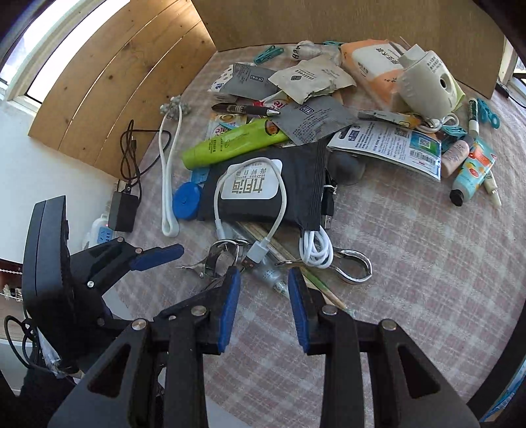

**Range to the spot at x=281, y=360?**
0.163 m.

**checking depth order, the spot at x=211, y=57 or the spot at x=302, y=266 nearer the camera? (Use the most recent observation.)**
The spot at x=302, y=266.

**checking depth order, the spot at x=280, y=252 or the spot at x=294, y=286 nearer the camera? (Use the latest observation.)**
The spot at x=294, y=286.

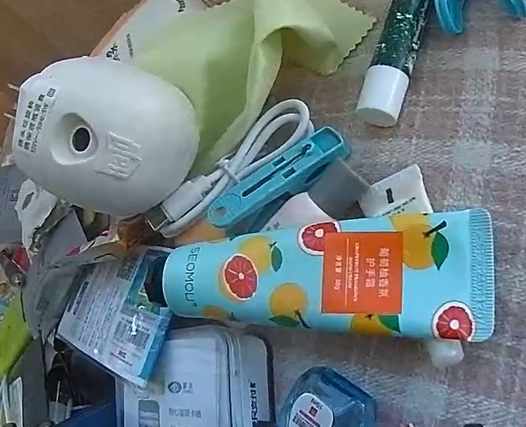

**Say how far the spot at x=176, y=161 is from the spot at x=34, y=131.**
0.052 m.

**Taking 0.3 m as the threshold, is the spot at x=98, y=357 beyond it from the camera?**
No.

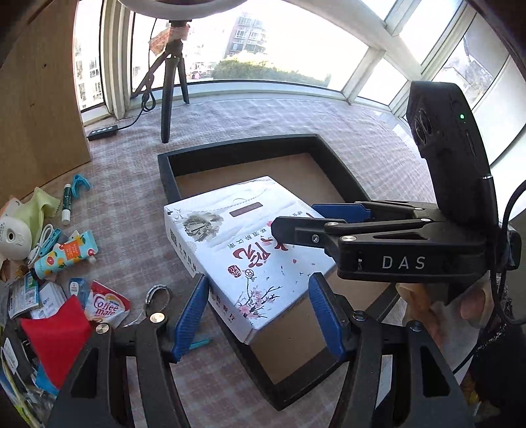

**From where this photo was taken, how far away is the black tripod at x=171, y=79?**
0.246 m.

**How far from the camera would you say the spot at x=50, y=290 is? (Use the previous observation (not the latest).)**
0.236 m.

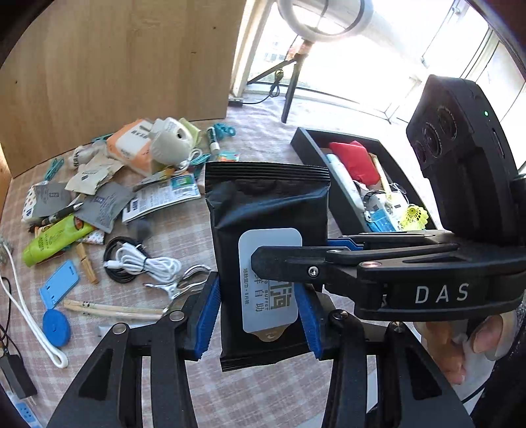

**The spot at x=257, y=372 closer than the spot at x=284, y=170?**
No.

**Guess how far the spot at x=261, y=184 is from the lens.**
0.104 m.

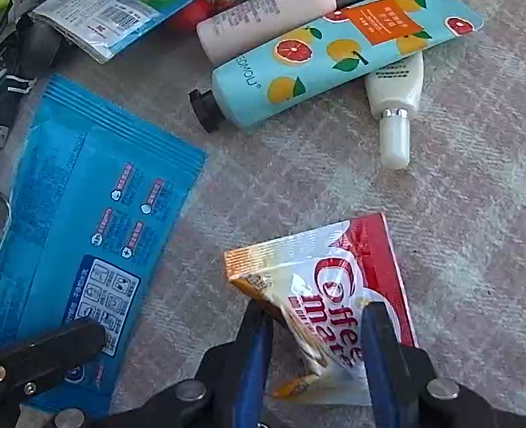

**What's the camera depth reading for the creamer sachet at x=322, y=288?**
0.115 m.

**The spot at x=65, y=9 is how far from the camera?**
0.158 m.

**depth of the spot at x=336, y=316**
0.113 m.

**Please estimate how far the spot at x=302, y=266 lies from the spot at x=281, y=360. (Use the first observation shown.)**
0.098 m.

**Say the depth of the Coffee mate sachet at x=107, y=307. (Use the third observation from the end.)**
0.171 m.

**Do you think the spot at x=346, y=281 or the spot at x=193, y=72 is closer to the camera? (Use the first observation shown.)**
The spot at x=346, y=281.

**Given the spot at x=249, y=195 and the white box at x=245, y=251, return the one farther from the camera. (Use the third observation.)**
The spot at x=249, y=195.

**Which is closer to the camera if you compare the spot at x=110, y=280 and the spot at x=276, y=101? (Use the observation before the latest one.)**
The spot at x=110, y=280.

